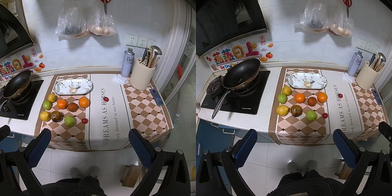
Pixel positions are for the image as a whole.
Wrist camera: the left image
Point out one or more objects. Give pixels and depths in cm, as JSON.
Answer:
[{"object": "phone", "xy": [156, 97], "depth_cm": 62.0}, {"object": "green apple", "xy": [69, 120], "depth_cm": 45.9}, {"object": "utensil holder", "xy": [141, 75], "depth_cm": 57.1}, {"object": "empty oval floral plate", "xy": [73, 87], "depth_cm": 66.5}, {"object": "spray can", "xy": [127, 62], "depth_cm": 65.0}]

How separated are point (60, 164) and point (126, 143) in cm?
96.7

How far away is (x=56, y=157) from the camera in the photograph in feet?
3.194

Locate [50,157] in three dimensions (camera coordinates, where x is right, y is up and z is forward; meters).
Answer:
(-0.635, -0.815, 0.967)

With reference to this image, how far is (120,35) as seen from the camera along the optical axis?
555 mm

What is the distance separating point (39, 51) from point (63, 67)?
0.265 meters

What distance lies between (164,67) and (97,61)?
576 millimetres

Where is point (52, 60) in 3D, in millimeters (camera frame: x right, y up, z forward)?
(-379, 325, 678)

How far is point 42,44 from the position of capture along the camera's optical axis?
545 millimetres

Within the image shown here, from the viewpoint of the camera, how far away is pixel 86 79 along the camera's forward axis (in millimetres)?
685

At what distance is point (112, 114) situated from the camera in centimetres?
53.8

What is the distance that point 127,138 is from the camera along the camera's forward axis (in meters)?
0.454

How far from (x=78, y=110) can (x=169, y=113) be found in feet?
2.521

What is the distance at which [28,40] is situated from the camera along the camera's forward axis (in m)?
0.409

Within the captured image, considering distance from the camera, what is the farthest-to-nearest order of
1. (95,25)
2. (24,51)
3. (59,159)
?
(59,159)
(24,51)
(95,25)

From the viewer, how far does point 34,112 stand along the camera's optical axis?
20.81 inches

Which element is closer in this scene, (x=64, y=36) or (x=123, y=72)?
(x=64, y=36)

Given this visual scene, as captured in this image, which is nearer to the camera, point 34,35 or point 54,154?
point 34,35
